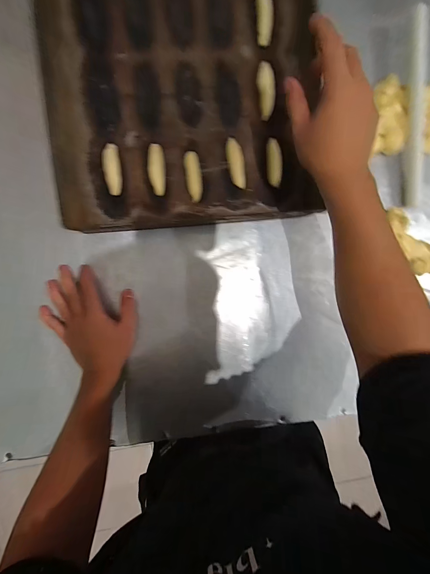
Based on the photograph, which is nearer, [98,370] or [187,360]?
[98,370]

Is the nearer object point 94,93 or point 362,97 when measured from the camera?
point 362,97

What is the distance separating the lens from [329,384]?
439 millimetres

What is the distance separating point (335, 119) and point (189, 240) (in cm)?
24.1

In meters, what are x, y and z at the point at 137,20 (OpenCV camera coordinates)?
(-0.113, -0.386, 0.376)

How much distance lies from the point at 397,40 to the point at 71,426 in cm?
72.7

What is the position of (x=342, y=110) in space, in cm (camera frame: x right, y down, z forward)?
(12.0, -16.5, 24.3)

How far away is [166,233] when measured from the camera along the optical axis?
40.4 cm

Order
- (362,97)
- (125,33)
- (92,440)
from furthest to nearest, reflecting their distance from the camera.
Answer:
(125,33) > (92,440) > (362,97)

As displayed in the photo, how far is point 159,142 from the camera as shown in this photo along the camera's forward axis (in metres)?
0.392

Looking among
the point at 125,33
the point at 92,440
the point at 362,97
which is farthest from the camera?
the point at 125,33

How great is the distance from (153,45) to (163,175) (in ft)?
0.622

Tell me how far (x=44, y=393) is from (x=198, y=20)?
65.4 cm

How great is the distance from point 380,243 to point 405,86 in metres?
0.320

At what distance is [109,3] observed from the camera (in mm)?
370

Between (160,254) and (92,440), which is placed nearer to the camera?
(92,440)

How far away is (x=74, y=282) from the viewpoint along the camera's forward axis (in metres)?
0.385

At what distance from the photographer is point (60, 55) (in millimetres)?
364

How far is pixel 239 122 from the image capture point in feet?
1.309

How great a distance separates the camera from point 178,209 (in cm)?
39.6

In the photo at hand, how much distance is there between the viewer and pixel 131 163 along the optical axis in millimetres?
385

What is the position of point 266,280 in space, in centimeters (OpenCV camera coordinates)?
(8.3, -1.1, 42.4)

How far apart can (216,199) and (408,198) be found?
1.032 feet
